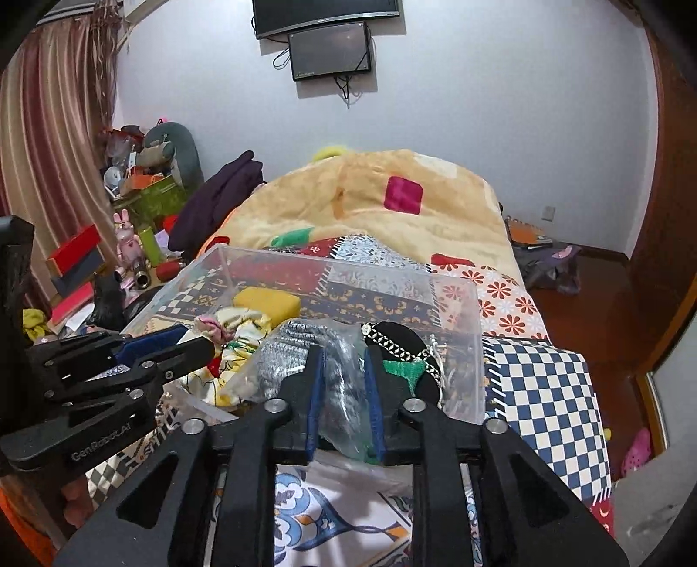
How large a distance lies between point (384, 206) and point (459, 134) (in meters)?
0.947

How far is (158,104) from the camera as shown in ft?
3.959

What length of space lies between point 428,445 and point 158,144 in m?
1.960

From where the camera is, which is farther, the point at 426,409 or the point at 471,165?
the point at 471,165

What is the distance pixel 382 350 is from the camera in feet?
0.600

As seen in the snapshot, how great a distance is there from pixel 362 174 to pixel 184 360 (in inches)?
22.89

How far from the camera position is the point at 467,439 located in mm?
66

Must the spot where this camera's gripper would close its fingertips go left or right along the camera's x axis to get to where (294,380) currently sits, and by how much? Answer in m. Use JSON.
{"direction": "left", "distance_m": 0.018}

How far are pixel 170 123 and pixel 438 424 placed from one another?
1990mm

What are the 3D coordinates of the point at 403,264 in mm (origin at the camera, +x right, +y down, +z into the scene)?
(99, -39, 416)

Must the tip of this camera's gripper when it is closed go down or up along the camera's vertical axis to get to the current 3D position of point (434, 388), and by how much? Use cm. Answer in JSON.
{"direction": "down", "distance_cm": 2.3}

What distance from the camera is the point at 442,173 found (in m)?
0.593

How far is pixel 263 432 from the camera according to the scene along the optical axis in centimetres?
6.6

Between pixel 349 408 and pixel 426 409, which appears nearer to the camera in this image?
pixel 426 409

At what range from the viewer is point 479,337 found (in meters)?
0.156

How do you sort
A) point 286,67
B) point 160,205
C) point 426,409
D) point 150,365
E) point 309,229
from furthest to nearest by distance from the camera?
point 160,205
point 286,67
point 309,229
point 150,365
point 426,409

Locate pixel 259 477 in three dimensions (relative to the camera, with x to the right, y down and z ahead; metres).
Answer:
(-0.019, 0.045, 0.050)

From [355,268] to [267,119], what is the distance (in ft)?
4.756

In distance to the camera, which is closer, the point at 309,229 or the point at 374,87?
the point at 309,229

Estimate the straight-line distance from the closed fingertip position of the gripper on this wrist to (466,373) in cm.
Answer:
8.6

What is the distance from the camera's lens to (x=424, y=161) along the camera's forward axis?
23.82 inches

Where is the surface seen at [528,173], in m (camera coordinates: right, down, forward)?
(1.034, -0.639, 1.118)

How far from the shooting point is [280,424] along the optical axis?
7.3 cm

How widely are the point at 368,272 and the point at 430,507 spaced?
19.9cm

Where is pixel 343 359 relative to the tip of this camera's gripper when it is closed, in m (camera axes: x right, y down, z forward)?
(0.000, -0.004, -0.007)

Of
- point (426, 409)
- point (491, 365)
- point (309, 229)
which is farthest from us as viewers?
point (309, 229)

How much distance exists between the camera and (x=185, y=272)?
22.4 cm
